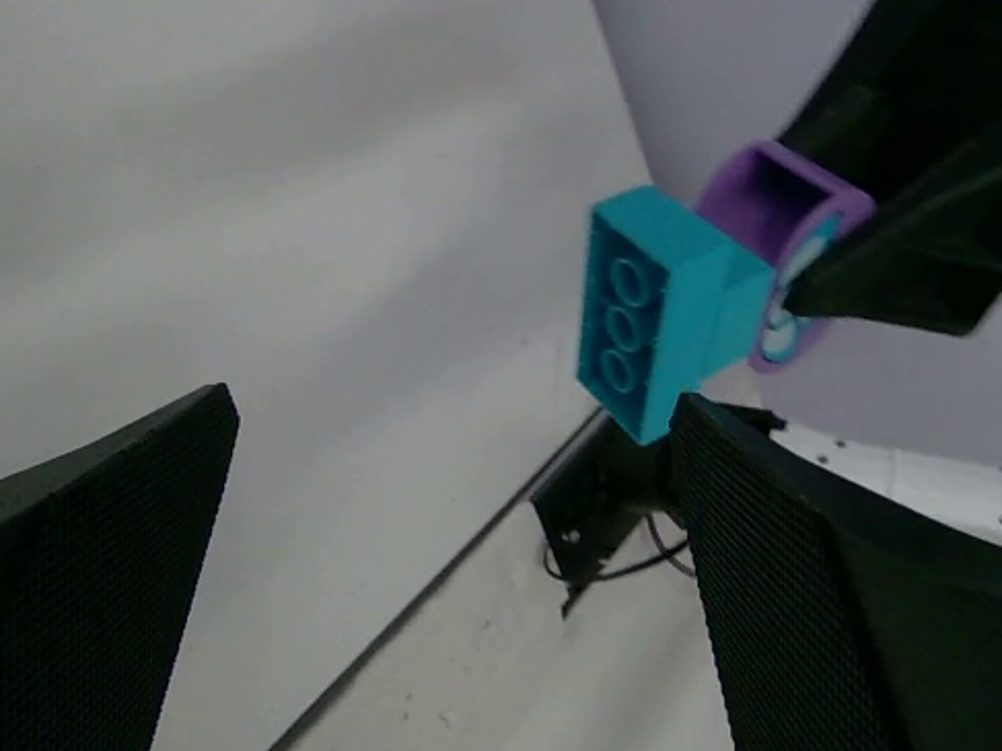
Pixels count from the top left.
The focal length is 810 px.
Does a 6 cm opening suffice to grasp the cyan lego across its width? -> Yes
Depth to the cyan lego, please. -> 19.2 cm
